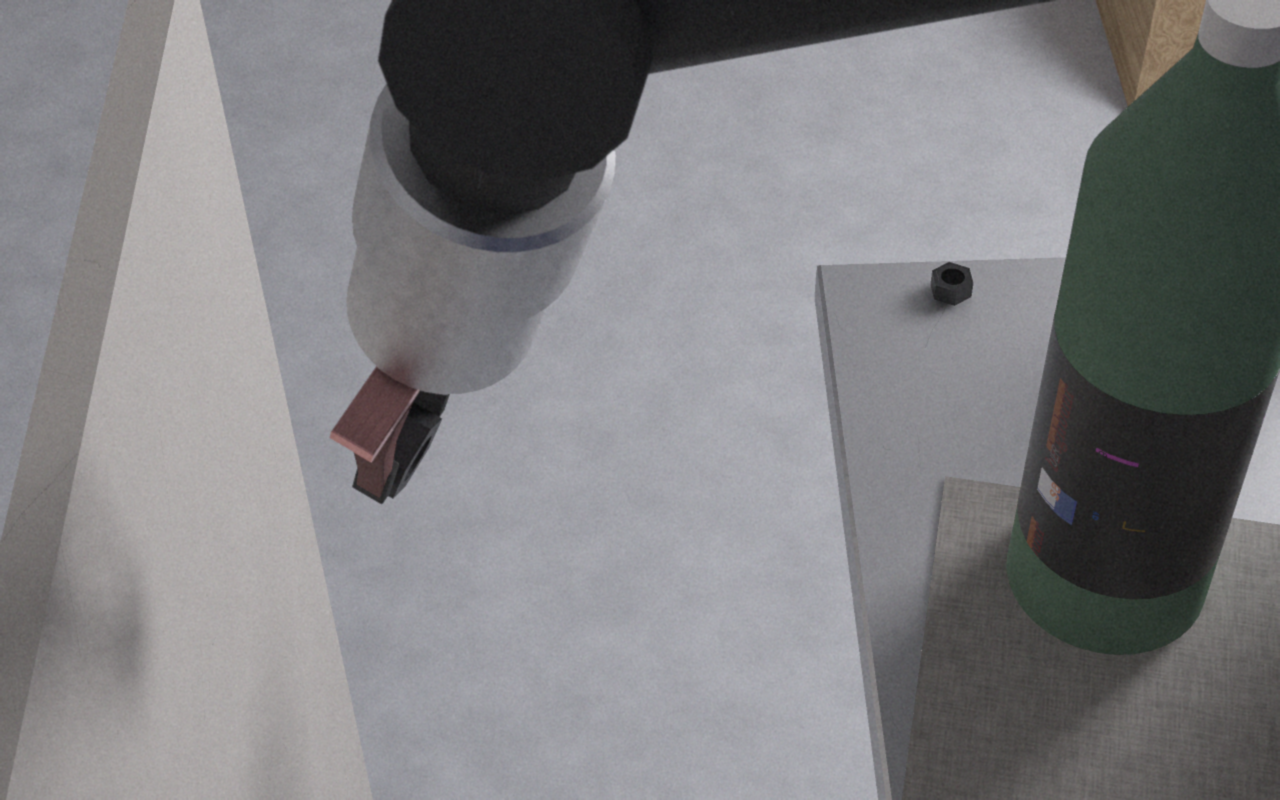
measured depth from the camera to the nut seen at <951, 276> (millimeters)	1016
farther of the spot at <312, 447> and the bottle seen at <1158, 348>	spot at <312, 447>
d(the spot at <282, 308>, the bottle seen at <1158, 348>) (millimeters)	1676
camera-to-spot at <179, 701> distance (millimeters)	824
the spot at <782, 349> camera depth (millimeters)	2231
